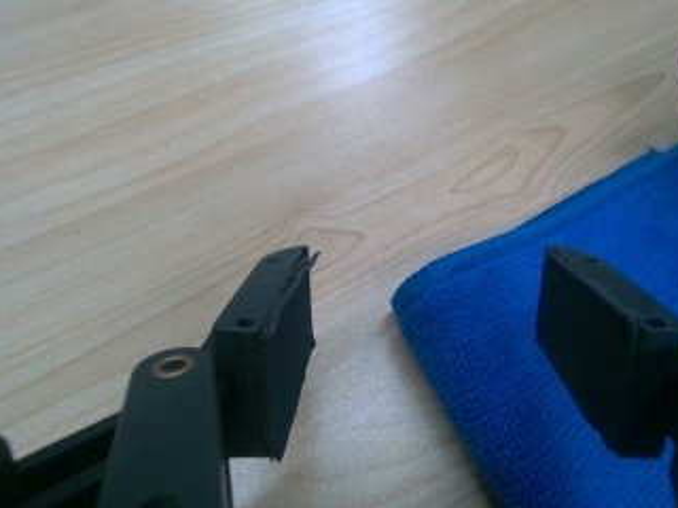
> What's the camera's distance to the towel seen at <670, 244> in millimetres? Number only.
145
> Which object, pixel <590, 261> or pixel <168, 379>, has more distance to the camera?
pixel <590, 261>
> How far is pixel <492, 157> from me, looking through this camera in millimetres? Number only.
172
